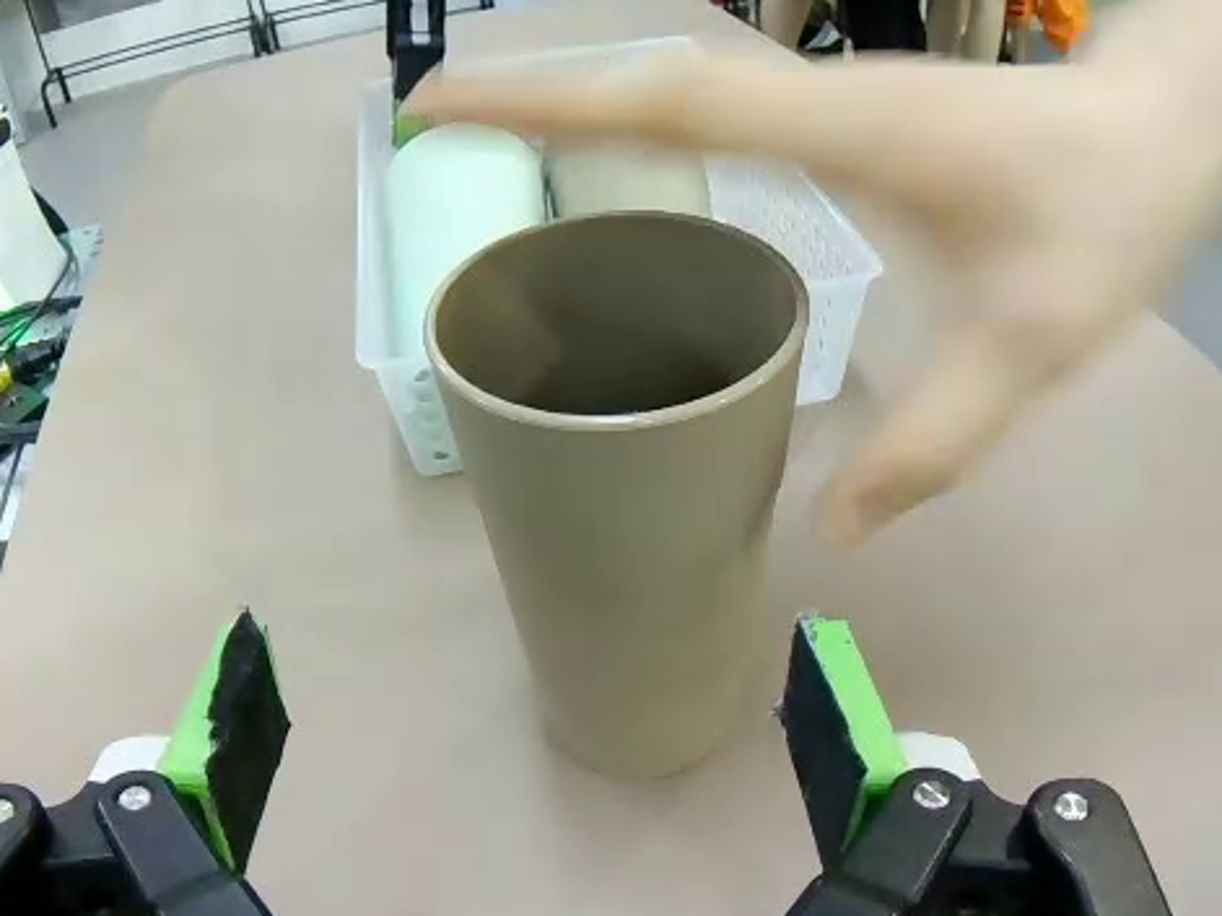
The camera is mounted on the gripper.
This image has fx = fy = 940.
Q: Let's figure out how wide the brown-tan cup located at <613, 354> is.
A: The brown-tan cup located at <613, 354>: about 7.1 cm.
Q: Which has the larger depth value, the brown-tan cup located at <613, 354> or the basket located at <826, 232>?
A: Probably the basket.
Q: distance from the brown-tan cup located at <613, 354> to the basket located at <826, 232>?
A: About 19.1 cm, straight-line.
